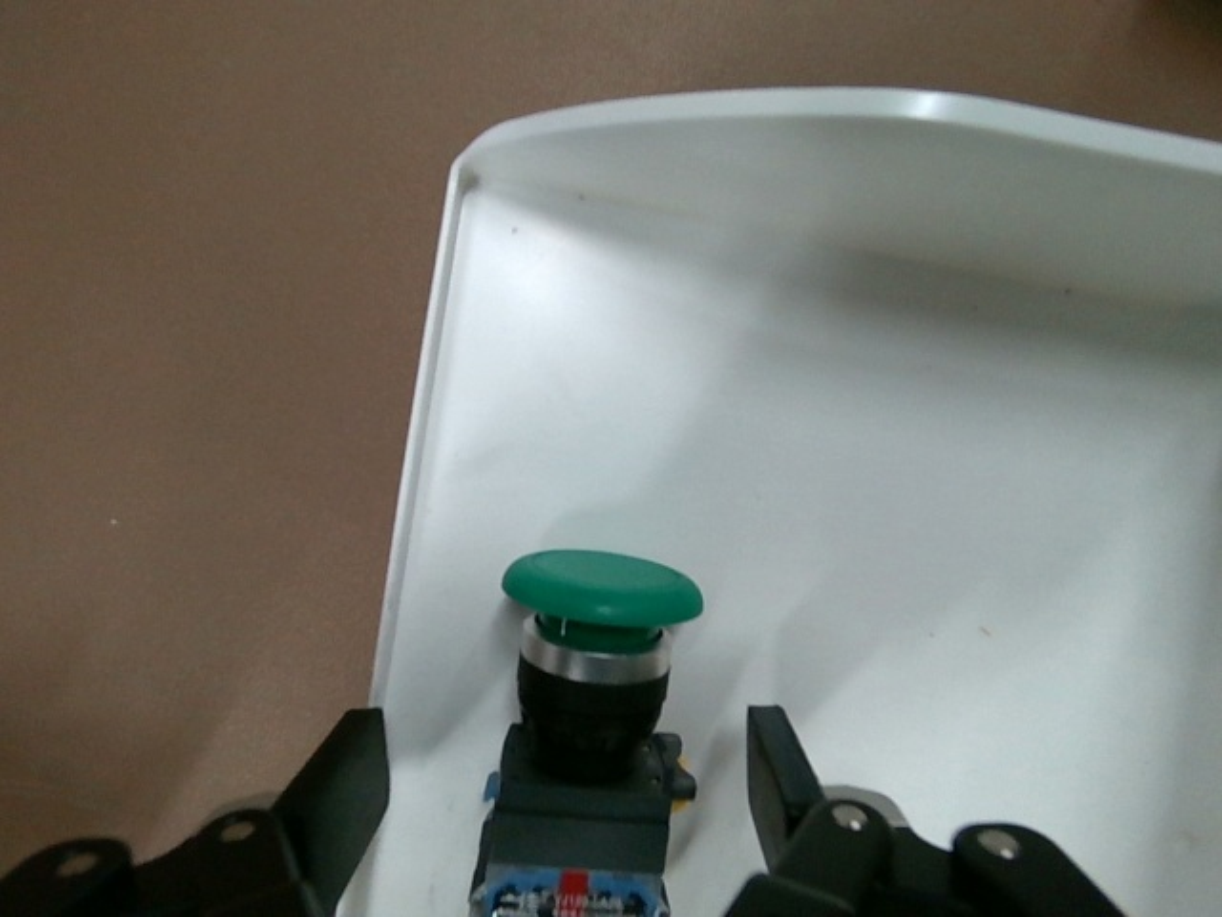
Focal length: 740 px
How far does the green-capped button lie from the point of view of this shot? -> Estimated at 12.8 cm.
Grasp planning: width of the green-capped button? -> It's about 3.6 cm across.
